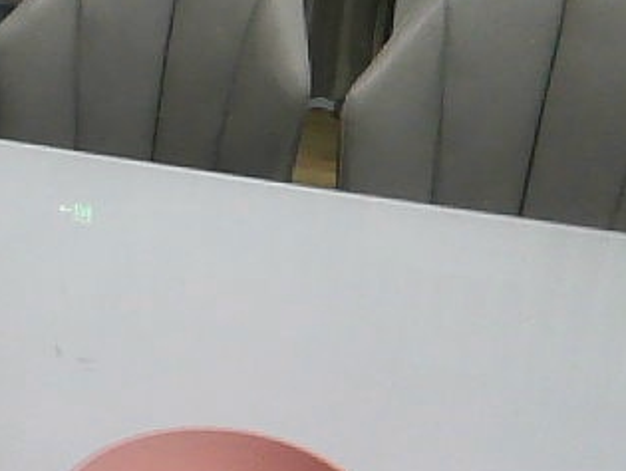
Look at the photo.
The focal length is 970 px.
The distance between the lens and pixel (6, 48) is 126.0 centimetres.
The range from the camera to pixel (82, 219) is 82.5 centimetres.
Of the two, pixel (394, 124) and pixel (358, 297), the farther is pixel (394, 124).
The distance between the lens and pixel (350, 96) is 118.3 centimetres.
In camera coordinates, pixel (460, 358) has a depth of 65.0 centimetres.
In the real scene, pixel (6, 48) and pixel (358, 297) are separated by 74.6 centimetres, point to point.
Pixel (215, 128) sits 130.7 centimetres from the camera.
